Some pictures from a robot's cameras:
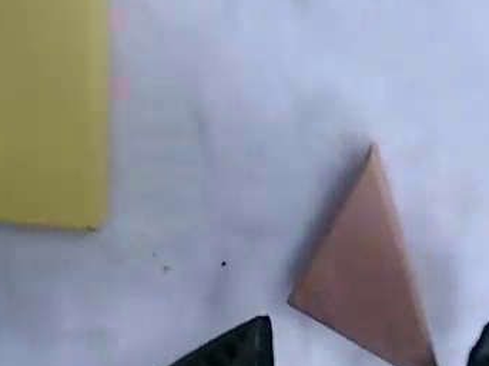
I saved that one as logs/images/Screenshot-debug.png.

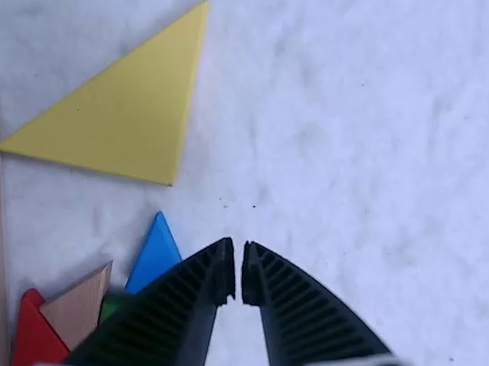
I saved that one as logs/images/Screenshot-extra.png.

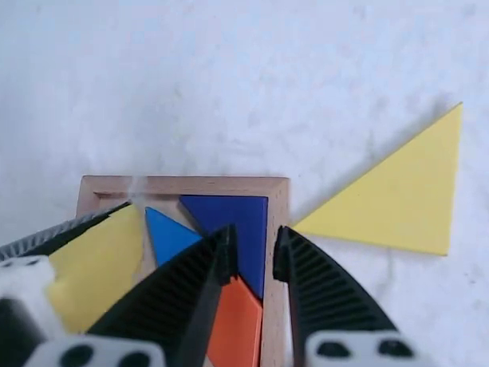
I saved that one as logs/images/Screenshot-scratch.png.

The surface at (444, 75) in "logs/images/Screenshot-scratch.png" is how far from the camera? 0.175 m
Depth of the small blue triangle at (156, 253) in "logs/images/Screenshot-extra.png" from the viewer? 0.166 m
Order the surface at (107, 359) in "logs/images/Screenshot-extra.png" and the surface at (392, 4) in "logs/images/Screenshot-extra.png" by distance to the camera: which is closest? the surface at (107, 359) in "logs/images/Screenshot-extra.png"
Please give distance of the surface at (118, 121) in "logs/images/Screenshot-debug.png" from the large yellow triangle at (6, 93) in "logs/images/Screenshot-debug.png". 0.022 m
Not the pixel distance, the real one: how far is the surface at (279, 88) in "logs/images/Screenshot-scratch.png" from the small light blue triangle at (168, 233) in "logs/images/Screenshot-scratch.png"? 0.098 m
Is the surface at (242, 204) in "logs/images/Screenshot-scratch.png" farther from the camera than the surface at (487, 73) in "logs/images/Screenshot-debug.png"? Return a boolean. true
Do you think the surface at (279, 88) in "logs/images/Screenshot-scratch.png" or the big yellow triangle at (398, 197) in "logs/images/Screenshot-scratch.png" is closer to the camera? the big yellow triangle at (398, 197) in "logs/images/Screenshot-scratch.png"
